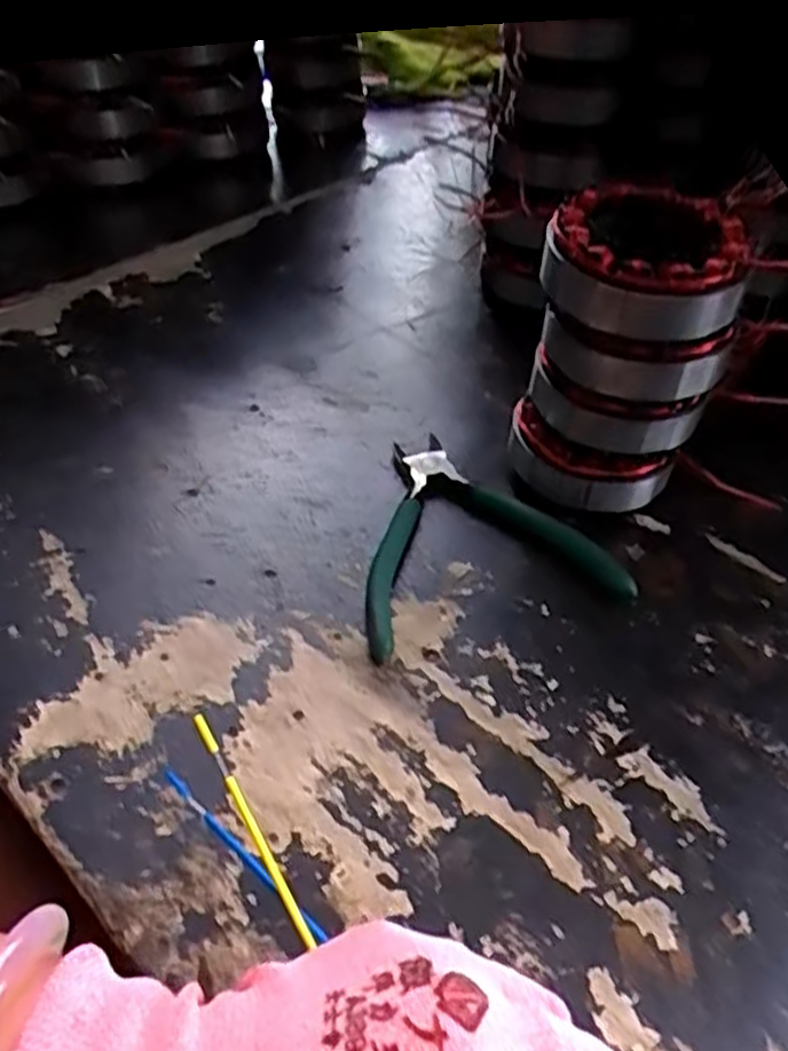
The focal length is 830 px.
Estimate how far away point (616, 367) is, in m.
0.369
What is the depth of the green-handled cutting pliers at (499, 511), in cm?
43.2
